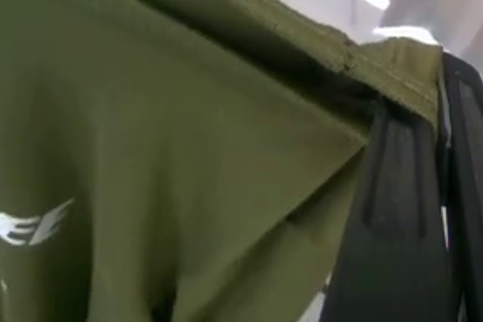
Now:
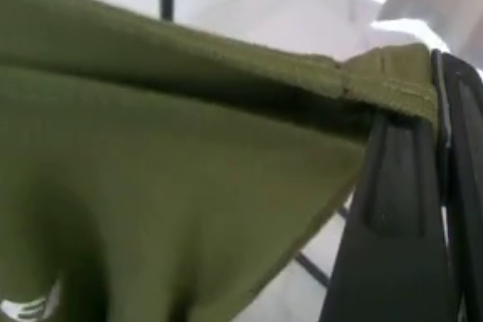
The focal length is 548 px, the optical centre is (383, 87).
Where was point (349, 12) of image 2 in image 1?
[351, 17]
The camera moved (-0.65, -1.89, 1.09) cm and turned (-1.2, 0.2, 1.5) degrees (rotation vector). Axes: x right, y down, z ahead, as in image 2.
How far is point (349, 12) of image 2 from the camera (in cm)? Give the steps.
In image 1: (351, 17)
Lens distortion: small
With the camera's turn undone = (351, 17) rotated by (1.2, -0.2, -1.5) degrees = (347, 6)
Disparity in y = 6 - 12 = -6 px, too small to triangulate
Estimated depth: about 157.4 cm
